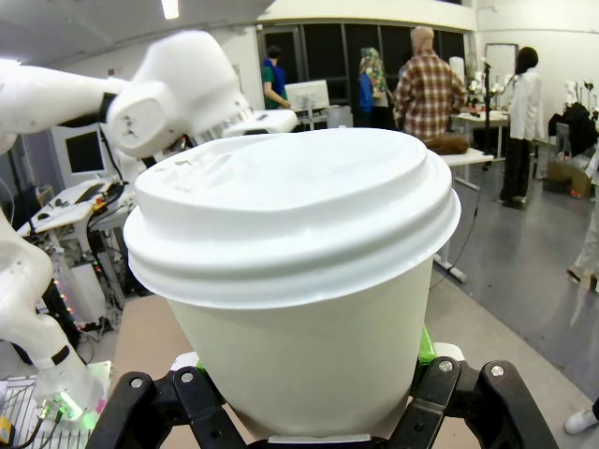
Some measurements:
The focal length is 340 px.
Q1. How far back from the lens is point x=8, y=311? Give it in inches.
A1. 18.6 in.

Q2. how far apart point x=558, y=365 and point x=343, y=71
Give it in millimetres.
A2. 5759 mm.

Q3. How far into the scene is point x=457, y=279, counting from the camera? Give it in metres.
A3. 2.155 m.

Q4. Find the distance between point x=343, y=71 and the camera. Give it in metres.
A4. 5.741 m.

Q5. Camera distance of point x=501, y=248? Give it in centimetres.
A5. 242.4 cm.

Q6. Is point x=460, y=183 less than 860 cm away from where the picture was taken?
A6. Yes.

